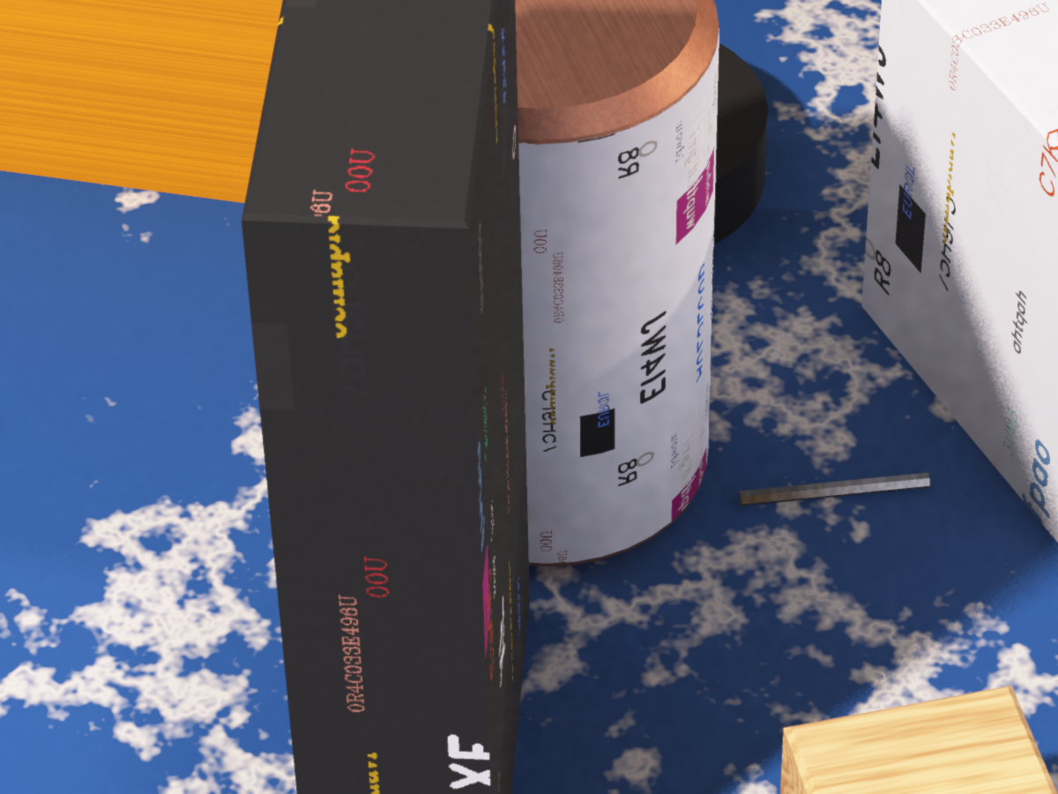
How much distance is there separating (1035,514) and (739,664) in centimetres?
7.3

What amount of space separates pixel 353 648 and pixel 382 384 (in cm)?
6.4

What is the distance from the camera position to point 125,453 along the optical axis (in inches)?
30.46

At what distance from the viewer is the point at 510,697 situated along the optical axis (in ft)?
2.265

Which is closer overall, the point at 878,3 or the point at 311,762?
the point at 311,762

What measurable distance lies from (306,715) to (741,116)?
0.765ft

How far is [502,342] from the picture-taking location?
2.074ft

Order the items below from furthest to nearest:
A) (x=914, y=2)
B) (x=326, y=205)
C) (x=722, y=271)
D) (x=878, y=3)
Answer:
(x=878, y=3) → (x=722, y=271) → (x=914, y=2) → (x=326, y=205)

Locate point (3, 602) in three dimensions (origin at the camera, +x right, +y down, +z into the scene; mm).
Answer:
(-106, 42, 744)

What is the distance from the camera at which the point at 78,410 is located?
783mm

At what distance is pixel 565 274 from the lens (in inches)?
27.03

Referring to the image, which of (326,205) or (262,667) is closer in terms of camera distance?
(326,205)

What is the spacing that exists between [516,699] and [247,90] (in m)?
0.168

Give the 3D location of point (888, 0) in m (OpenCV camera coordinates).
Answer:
(0.072, -0.080, 0.738)

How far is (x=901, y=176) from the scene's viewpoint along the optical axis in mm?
760

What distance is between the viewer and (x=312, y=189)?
0.558 metres

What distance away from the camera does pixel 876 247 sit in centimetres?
78.3

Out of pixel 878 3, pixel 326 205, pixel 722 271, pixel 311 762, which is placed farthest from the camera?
pixel 878 3

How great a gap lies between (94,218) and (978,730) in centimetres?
26.3

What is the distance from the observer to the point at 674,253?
0.697 m

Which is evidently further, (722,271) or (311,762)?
(722,271)

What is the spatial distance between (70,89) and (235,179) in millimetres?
42

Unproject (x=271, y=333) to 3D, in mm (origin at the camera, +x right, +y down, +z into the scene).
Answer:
(-40, -10, 571)
